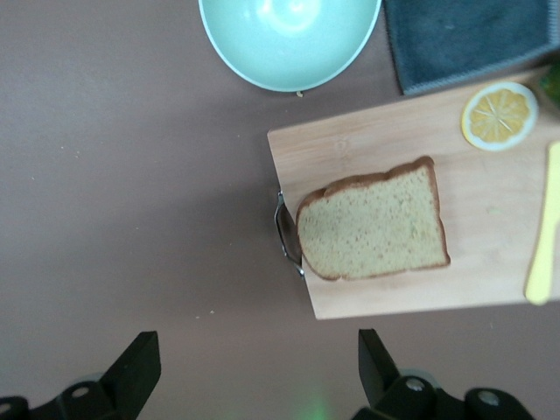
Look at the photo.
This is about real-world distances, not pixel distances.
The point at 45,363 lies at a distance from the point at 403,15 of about 71.3 centimeters.
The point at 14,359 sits 57.3 centimeters from the camera.
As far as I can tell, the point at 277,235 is 38.9 centimeters from the camera.
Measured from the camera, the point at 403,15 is 27.8 centimeters away.
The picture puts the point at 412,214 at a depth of 32.9 centimeters.
